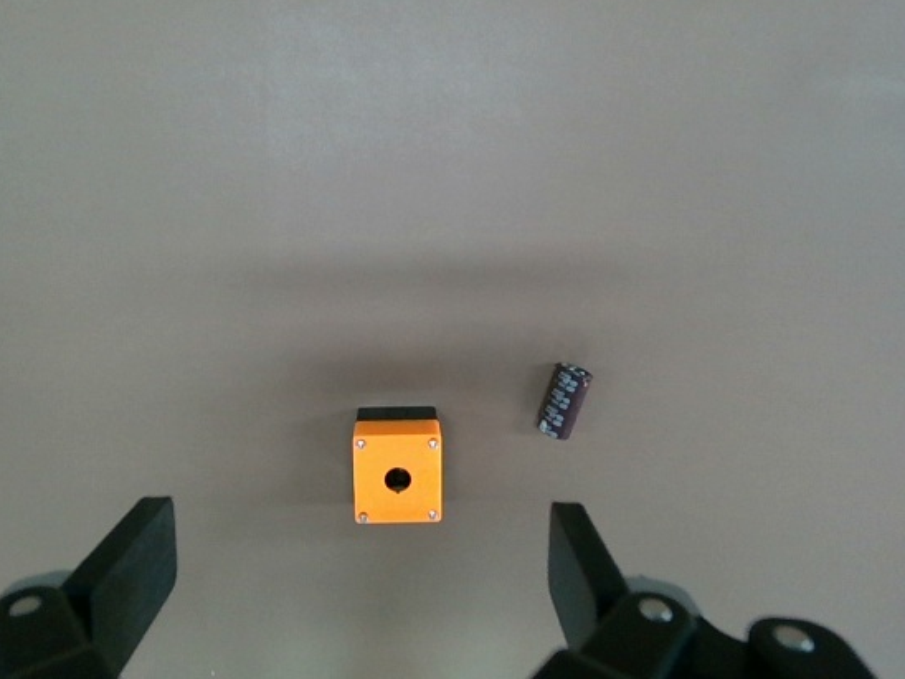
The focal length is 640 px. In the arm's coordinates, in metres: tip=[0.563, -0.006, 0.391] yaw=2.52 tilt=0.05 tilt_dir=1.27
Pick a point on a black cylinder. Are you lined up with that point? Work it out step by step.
Black cylinder: at (565, 400)
Where the gripper would land: (386, 281)
Gap right in the image: about 0.153 m
Gap up in the image: about -0.103 m
Image right, in the arm's axes = (cos(yaw), sin(yaw)) = (cos(2.52), sin(2.52)) = (-0.813, 0.582)
Image up, in the arm's axes = (-sin(yaw), cos(yaw)) = (-0.582, -0.813)
Move = gap right * image right + gap up * image up = 0.153 * (-0.813, 0.582) + (-0.103) * (-0.582, -0.813) = (-0.064, 0.173) m
Goal = tip + move = (0.563, -0.006) + (-0.064, 0.173) = (0.499, 0.167) m
Distance to move = sqrt((-0.064)^2 + 0.173^2) = 0.184 m
Lined up (within 0.02 m)? 0.184 >= 0.02, so no
